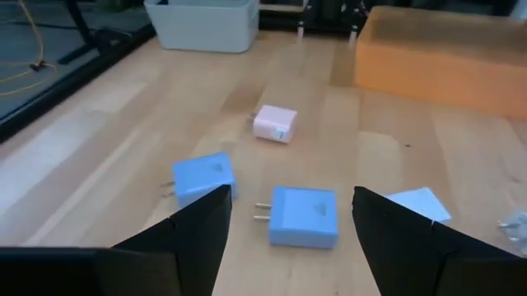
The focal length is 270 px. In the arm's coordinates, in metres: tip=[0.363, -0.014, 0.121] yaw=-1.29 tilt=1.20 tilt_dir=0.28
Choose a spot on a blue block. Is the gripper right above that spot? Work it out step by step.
Blue block: at (305, 215)
Spot straight below the gripper: below the image
Gap right in the image ≈ 0.022 m
Gap up in the image ≈ 0.059 m
Image right, in the arm's axes = (cos(yaw), sin(yaw)) = (cos(-1.29), sin(-1.29)) = (0.277, -0.961)
Image up, in the arm's axes = (-sin(yaw), cos(yaw)) = (0.961, 0.277)
Move = gap right × image right + gap up × image up = 0.022 × (0.277, -0.961) + 0.059 × (0.961, 0.277) = (0.063, -0.005) m
New position = tip + move = (0.363, -0.014) + (0.063, -0.005) = (0.426, -0.019) m
Length of the move = √(0.063² + (-0.005)²) = 0.063 m
Lined up (within 0.02 m)? 0.063 ≥ 0.02, so no
